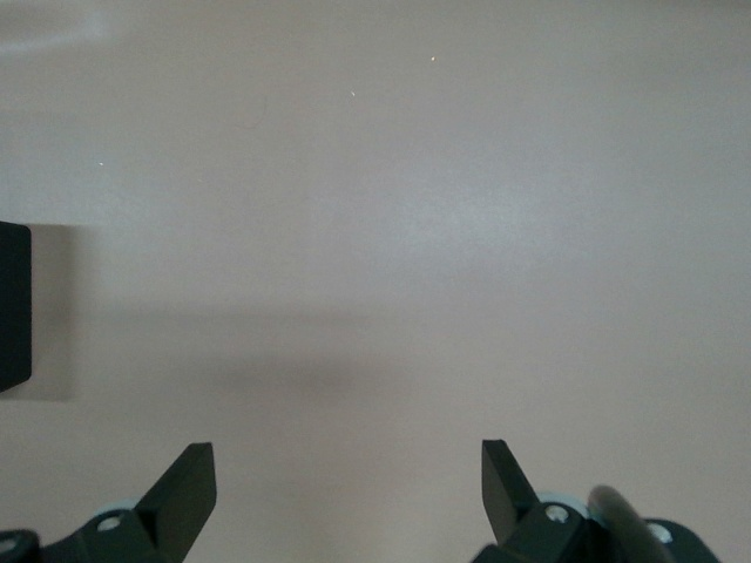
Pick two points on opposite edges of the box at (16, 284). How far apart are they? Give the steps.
True span ~ 22.3 cm
Opposite edges: (16, 224), (16, 386)
Span in the image = 386 - 224 = 162 px
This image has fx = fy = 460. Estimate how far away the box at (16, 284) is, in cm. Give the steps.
Depth = focal length * true span / span in the image = 460 * 22.3 / 162 = 63.3 cm
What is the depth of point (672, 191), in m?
0.594
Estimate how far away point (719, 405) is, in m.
0.611
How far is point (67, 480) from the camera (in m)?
0.657
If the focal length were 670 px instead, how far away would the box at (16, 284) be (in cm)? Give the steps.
Depth = focal length * true span / span in the image = 670 * 22.3 / 162 = 92.2 cm
